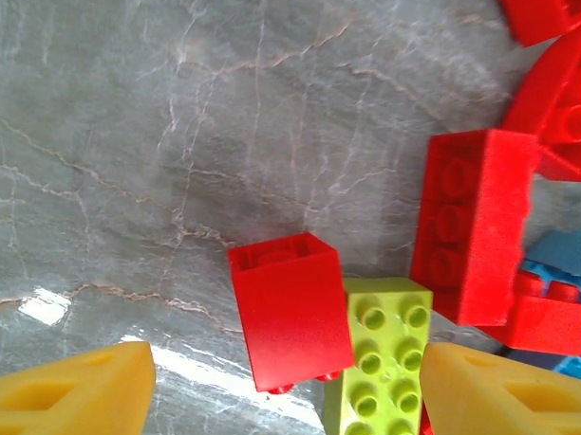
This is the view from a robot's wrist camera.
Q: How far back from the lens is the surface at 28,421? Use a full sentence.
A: The z-distance from the camera to the surface at 28,421 is 57 millimetres.
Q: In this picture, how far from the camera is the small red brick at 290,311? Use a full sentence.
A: The photo places the small red brick at 290,311 at a depth of 108 millimetres.
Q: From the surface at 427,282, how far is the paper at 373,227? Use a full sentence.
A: I can't find the paper in this picture.
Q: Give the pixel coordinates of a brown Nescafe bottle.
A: I don't see any brown Nescafe bottle in this image.
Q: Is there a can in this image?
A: No.
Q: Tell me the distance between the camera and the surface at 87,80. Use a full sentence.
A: Measured from the camera, the surface at 87,80 is 117 millimetres away.
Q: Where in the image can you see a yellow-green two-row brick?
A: 382,364
